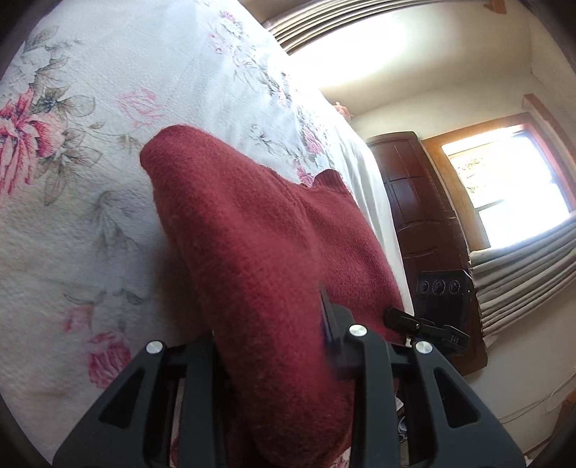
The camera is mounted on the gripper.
<question>Point (179,367): more than 30 millimeters from the lens or not? Answer yes or no.</question>
<answer>Yes</answer>
<question>Point (356,63) and point (333,164): which is further from the camera?</question>
<answer>Point (356,63)</answer>
<question>Depth reading at point (235,376)?</question>
<answer>63 millimeters</answer>
<question>I need to know if point (468,205) is closer than 2000 millimeters to the camera. Answer yes or no.</question>
<answer>Yes</answer>
<question>Report the depth value at point (292,108).</question>
<answer>655 millimeters</answer>
<question>camera to point (303,57) distance pls</question>
<answer>1228 millimeters</answer>
<question>How far are point (179,367) and point (292,108) from each other?</question>
<answer>761 millimeters</answer>
